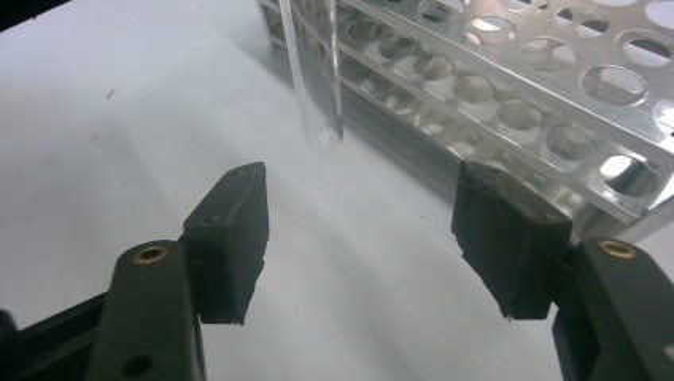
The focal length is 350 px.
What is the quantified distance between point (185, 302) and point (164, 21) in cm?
30.3

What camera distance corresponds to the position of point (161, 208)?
192 millimetres

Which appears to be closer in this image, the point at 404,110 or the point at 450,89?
the point at 450,89

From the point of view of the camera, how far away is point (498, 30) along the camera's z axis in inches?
5.20

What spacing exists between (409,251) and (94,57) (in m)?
0.280

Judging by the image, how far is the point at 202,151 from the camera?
0.211 metres

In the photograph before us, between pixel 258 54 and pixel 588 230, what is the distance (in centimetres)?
22.9

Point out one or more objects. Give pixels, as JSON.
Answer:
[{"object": "silver rack", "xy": [509, 88]}]

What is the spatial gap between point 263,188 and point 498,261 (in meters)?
0.065

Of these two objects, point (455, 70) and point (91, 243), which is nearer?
point (455, 70)

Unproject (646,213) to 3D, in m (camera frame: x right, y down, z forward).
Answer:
(0.107, 0.008, 0.119)

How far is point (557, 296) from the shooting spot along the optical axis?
0.243ft

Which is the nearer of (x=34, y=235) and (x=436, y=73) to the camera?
(x=436, y=73)

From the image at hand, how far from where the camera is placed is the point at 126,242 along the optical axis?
18.3 centimetres

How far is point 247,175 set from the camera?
0.312 feet

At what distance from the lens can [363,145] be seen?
0.666ft

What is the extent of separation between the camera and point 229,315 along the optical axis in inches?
3.01

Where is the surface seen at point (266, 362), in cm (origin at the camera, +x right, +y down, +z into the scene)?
(-3.0, 7.4, 14.7)
